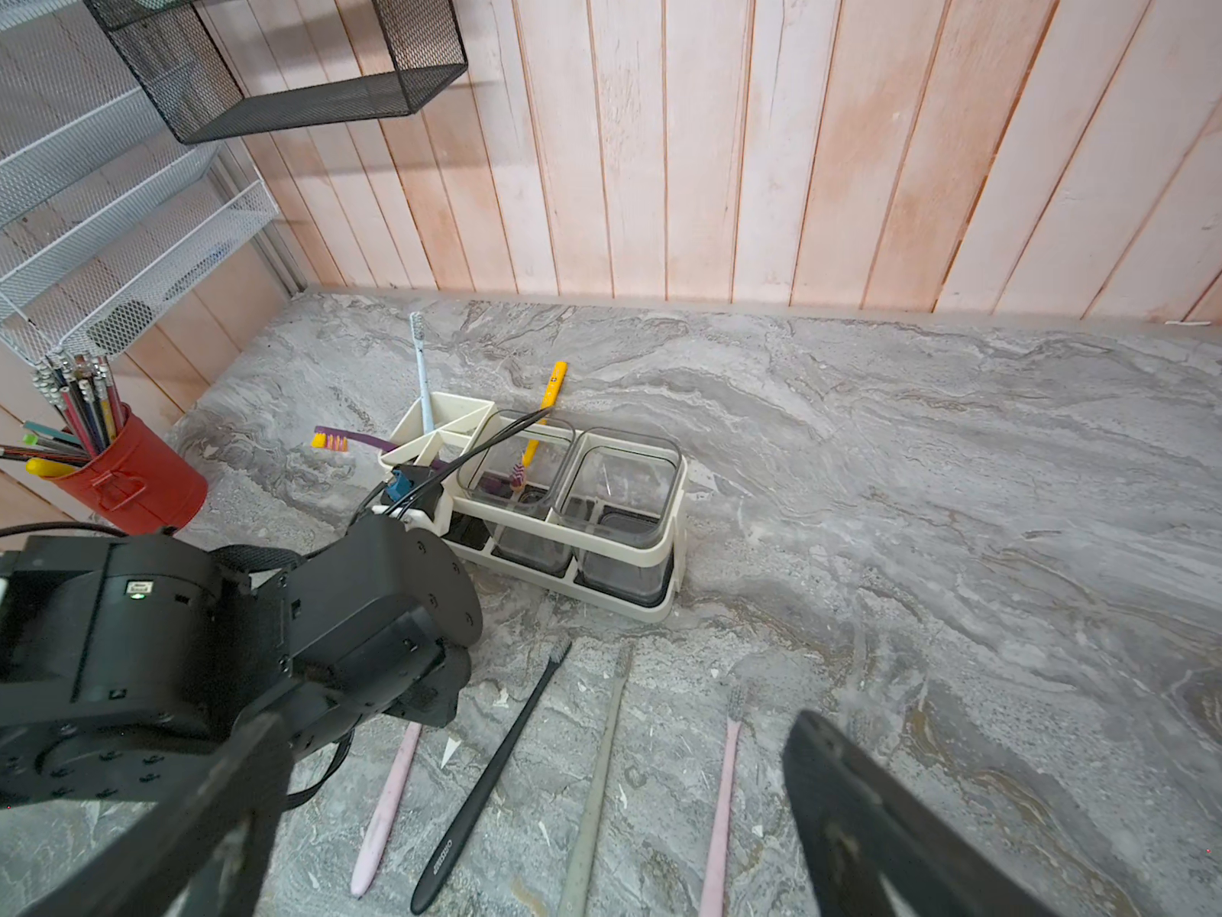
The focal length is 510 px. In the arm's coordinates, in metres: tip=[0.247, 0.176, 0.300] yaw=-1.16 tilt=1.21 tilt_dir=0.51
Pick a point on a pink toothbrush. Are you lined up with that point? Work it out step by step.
Pink toothbrush: pixel (386, 801)
Where the gripper would land if it went straight down: (658, 887)
Gap right in the picture ≈ -0.185 m
Gap up in the picture ≈ 0.044 m
Picture right, in the arm's axes = (cos(yaw), sin(yaw)) = (cos(-1.16), sin(-1.16)) = (0.399, -0.917)
Picture up, in the arm's axes = (-sin(yaw), cos(yaw)) = (0.917, 0.399)
Move = gap right · picture right + gap up · picture up = -0.185 · (0.399, -0.917) + 0.044 · (0.917, 0.399) = (-0.033, 0.187) m
Goal = tip + move = (0.247, 0.176) + (-0.033, 0.187) = (0.214, 0.363) m
Distance to move = √((-0.033)² + 0.187²) = 0.190 m
Lined up (within 0.02 m)? 0.190 ≥ 0.02, so no
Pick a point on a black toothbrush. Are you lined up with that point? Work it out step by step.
Black toothbrush: pixel (495, 769)
Where the gripper would land if it went straight down: (658, 887)
Gap right in the picture ≈ -0.103 m
Gap up in the picture ≈ 0.059 m
Picture right, in the arm's axes = (cos(yaw), sin(yaw)) = (cos(-1.16), sin(-1.16)) = (0.399, -0.917)
Picture up, in the arm's axes = (-sin(yaw), cos(yaw)) = (0.917, 0.399)
Move = gap right · picture right + gap up · picture up = -0.103 · (0.399, -0.917) + 0.059 · (0.917, 0.399) = (0.013, 0.118) m
Goal = tip + move = (0.247, 0.176) + (0.013, 0.118) = (0.260, 0.294) m
Distance to move = √(0.013² + 0.118²) = 0.119 m
Lined up (within 0.02 m)? 0.119 ≥ 0.02, so no
